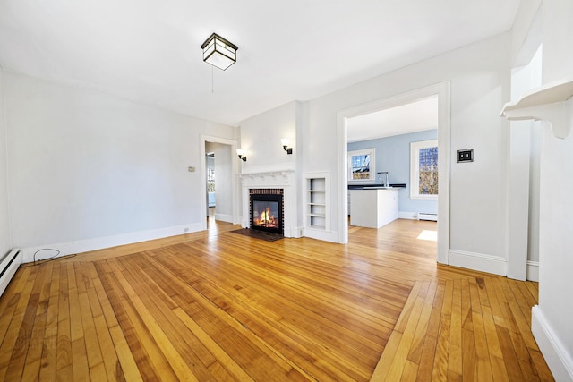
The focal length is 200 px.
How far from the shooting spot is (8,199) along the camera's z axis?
9.28 feet

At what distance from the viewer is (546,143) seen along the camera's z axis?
49.5 inches

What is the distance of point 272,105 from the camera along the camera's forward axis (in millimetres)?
4250

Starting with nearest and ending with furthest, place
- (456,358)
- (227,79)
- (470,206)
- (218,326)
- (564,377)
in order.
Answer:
1. (564,377)
2. (456,358)
3. (218,326)
4. (470,206)
5. (227,79)

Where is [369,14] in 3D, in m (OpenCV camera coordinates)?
(0.81, -1.72, 1.99)

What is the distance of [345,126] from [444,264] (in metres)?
2.49

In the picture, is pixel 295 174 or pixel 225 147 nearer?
pixel 295 174

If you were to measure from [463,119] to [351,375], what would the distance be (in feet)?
9.56

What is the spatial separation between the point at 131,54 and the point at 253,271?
308 cm

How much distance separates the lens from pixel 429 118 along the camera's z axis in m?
4.92

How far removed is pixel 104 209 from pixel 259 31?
12.6 ft

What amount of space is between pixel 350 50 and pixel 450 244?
8.97 ft

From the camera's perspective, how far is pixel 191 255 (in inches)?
124

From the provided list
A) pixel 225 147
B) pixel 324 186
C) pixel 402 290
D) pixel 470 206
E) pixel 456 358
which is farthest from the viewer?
pixel 225 147

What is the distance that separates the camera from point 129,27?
2090mm

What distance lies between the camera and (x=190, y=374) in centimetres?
112

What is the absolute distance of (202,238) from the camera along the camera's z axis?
4180 millimetres

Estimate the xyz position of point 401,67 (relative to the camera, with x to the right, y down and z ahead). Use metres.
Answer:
(1.63, -1.75, 2.89)

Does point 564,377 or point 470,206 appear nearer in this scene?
point 564,377

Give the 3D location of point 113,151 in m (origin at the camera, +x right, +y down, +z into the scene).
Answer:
(-3.15, -0.72, 3.71)

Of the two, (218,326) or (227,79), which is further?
(227,79)

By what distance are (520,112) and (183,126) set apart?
517 cm

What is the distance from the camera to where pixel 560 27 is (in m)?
1.09
